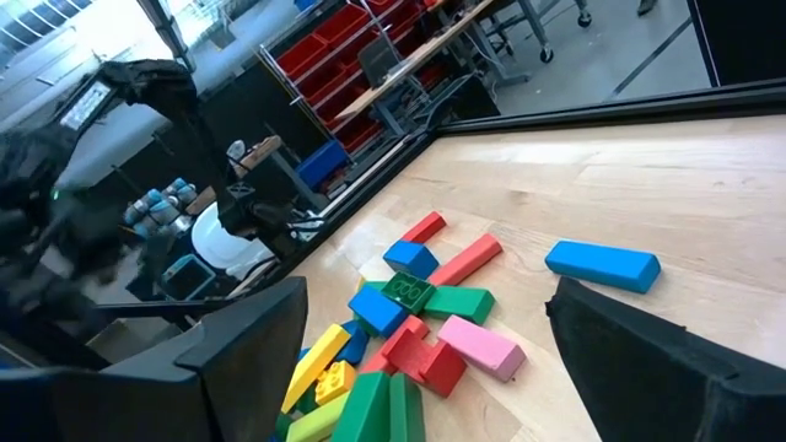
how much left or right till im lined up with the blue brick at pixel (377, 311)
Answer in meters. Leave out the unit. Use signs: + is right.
-0.028
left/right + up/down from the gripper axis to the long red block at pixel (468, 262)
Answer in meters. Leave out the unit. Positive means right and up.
(0.059, -0.112)
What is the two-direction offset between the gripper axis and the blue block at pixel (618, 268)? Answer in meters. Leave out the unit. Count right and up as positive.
(0.138, -0.064)
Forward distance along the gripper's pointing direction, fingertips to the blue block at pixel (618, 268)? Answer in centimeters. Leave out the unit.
14.0
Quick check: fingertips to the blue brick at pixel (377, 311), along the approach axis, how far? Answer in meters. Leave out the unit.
0.231
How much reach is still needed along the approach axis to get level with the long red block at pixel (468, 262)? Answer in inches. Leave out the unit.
9.7
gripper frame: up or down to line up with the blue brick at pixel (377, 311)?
down
